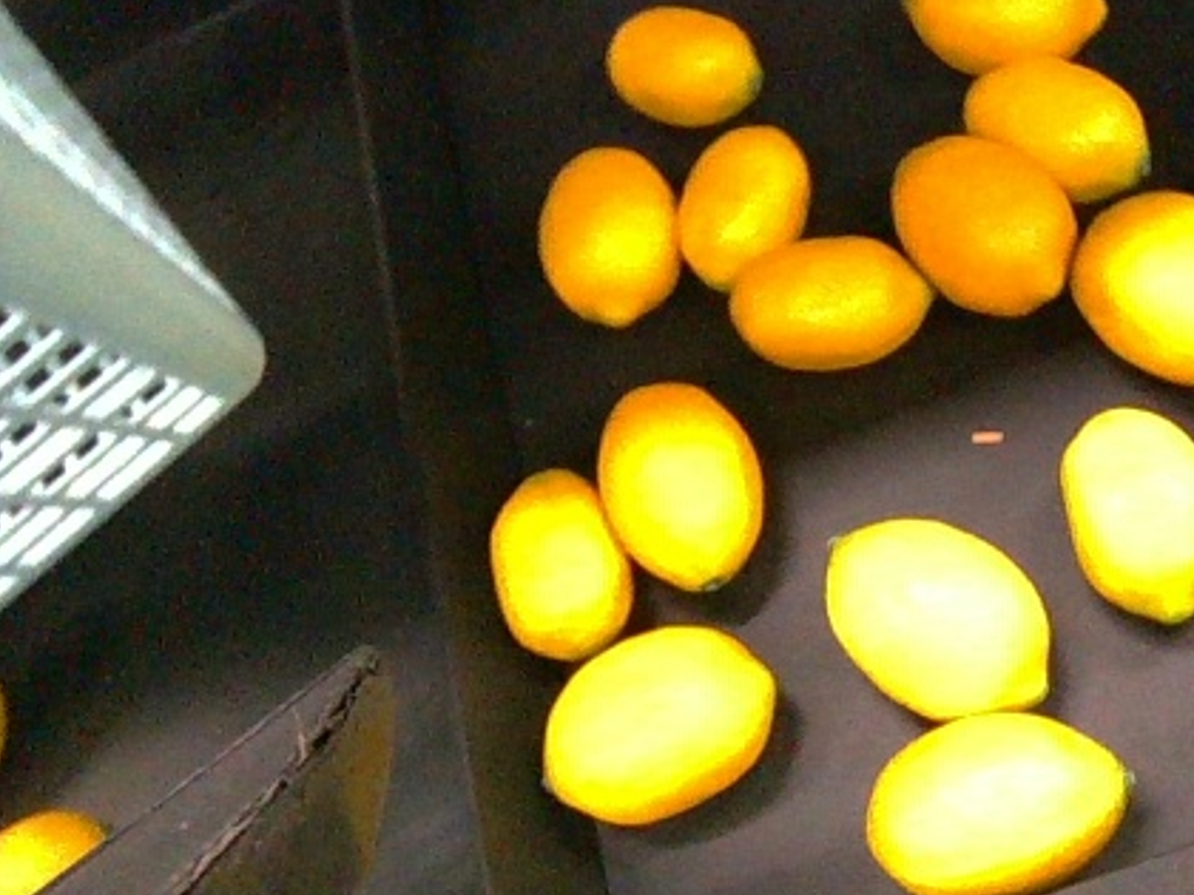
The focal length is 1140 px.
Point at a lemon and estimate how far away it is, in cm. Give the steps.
Location: (939, 620)
Edge pixels: (828, 619), (1047, 619)
Size in the image = 1047 - 828 = 219 px
True size: about 7.8 cm
Distance = focal length * true size / size in the image = 1140 * 7.8 / 219 = 40.6 cm
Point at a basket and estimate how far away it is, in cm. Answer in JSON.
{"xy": [21, 404], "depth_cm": 27.8}
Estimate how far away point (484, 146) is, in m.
0.62
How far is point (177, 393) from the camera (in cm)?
32.7
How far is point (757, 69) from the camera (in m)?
0.57
